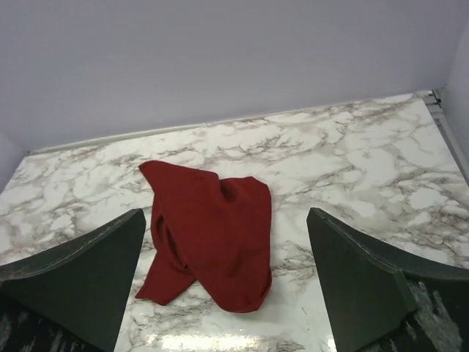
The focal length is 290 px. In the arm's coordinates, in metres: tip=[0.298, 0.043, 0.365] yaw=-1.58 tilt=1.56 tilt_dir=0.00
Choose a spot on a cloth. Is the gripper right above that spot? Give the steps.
Cloth: pixel (210, 221)
Spot straight below the gripper: (296, 340)
Gap right in the picture ≈ -0.126 m
Gap up in the picture ≈ 0.193 m
Picture right, in the arm's axes = (cos(yaw), sin(yaw)) = (cos(-1.58), sin(-1.58)) = (-0.009, -1.000)
Picture up, in the arm's axes = (-sin(yaw), cos(yaw)) = (1.000, -0.009)
Move = gap right × picture right + gap up × picture up = -0.126 × (-0.009, -1.000) + 0.193 × (1.000, -0.009) = (0.194, 0.124) m
New position = tip + move = (0.298, 0.043) + (0.194, 0.124) = (0.492, 0.167) m
Length of the move = √(0.194² + 0.124²) = 0.230 m
Lined up (within 0.02 m)? 0.230 ≥ 0.02, so no
